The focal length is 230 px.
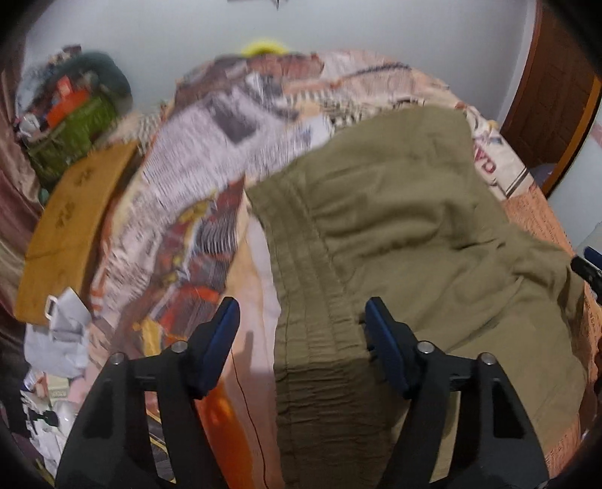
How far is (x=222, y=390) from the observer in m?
0.138

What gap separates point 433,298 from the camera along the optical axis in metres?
0.131

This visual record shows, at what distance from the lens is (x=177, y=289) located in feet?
0.734

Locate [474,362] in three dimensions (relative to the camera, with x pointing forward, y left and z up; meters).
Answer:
(0.062, -0.067, -0.047)

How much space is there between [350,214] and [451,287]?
9.9 cm

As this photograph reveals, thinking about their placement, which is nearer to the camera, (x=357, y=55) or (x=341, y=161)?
(x=341, y=161)

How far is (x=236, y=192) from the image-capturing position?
1.073 feet

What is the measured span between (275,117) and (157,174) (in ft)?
0.840

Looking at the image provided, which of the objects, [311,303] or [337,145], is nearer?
[311,303]

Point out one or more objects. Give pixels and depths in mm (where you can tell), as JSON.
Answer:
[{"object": "newspaper-print cover", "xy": [196, 210], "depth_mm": 305}, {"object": "wooden lap table", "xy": [72, 218]}, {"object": "cluttered green basket", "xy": [72, 128]}]

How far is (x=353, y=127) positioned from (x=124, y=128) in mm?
829

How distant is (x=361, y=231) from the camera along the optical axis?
0.593 ft

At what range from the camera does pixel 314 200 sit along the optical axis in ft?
0.697

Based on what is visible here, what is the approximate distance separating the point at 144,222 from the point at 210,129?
0.236 m

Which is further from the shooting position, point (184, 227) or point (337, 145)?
point (184, 227)

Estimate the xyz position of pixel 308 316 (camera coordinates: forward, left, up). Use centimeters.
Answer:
(14.1, -0.4, -4.7)

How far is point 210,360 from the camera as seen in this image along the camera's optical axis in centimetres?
7.5

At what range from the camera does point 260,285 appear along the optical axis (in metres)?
0.209
